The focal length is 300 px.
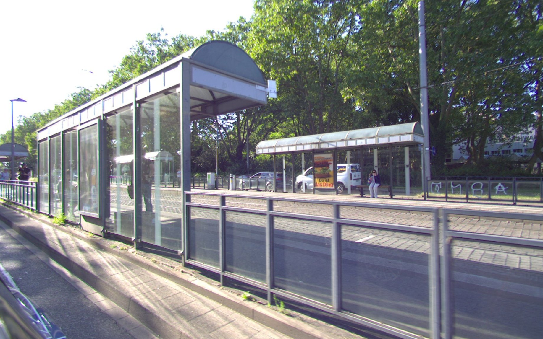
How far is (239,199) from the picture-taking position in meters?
16.0

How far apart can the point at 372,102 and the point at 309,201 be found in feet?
35.8

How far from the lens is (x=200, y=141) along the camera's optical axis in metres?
36.6

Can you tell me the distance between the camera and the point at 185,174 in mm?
3762

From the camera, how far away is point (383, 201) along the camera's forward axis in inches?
458

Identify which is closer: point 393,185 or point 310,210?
point 310,210

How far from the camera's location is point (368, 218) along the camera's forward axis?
942 cm

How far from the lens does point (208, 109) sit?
602 cm

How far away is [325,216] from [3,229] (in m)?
9.42

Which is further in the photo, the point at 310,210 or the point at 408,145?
the point at 408,145

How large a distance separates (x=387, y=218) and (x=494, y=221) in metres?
2.87

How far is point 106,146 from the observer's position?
563cm

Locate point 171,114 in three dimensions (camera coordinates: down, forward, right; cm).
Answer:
(-125, 691, -235)

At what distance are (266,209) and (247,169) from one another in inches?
1048

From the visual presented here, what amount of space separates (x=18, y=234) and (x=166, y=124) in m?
4.39

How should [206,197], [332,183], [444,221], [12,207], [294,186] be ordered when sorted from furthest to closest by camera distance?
1. [294,186]
2. [206,197]
3. [332,183]
4. [12,207]
5. [444,221]

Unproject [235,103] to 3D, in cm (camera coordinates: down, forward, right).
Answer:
(-121, 552, -68)

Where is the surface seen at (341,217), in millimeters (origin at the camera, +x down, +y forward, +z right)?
(1545, 9802, 2314)

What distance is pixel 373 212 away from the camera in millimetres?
10781

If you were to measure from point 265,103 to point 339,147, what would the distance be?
28.7 feet

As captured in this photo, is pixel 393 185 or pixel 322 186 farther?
pixel 322 186

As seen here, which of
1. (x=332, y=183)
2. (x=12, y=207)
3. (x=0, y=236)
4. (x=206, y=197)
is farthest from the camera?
(x=206, y=197)

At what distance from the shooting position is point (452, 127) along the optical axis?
3396 cm
